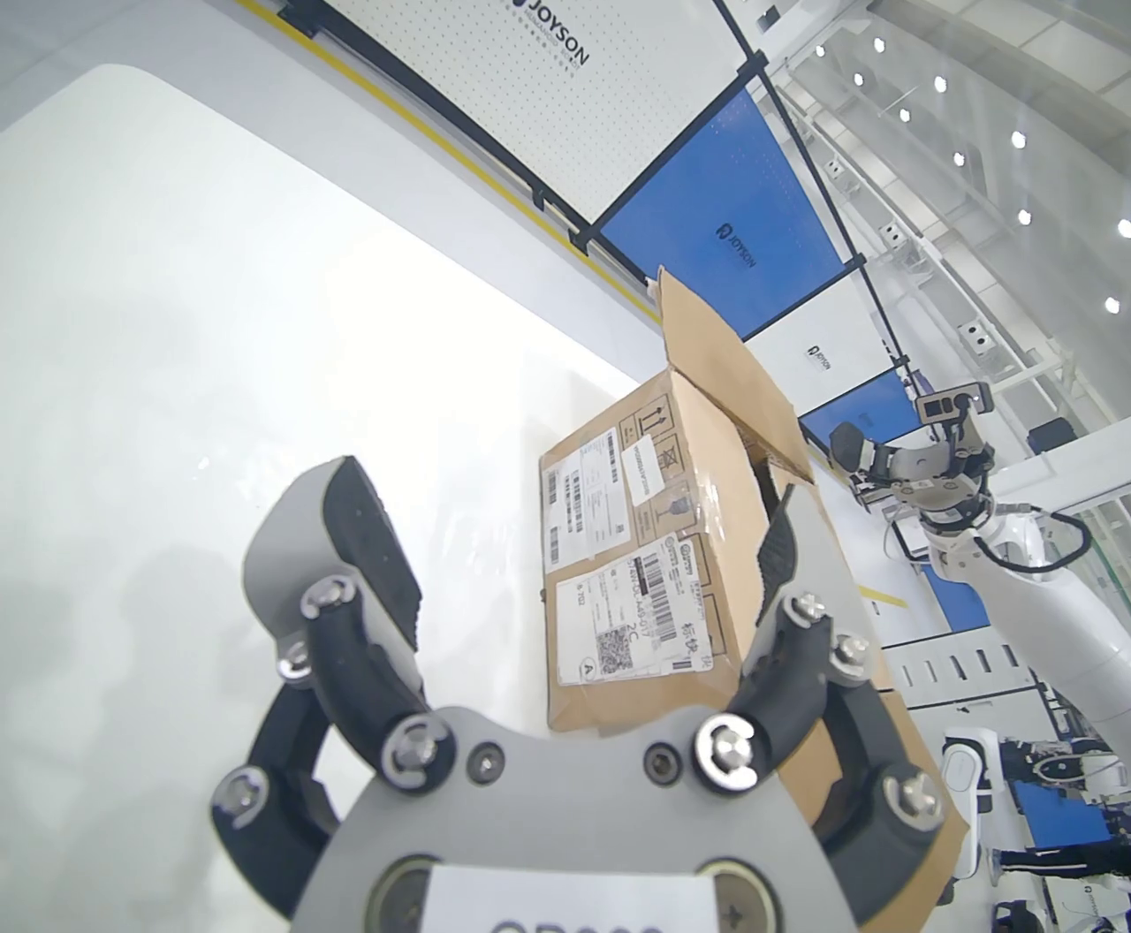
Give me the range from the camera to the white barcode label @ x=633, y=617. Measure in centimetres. about 28.5 cm
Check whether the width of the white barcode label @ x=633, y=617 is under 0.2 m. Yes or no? yes
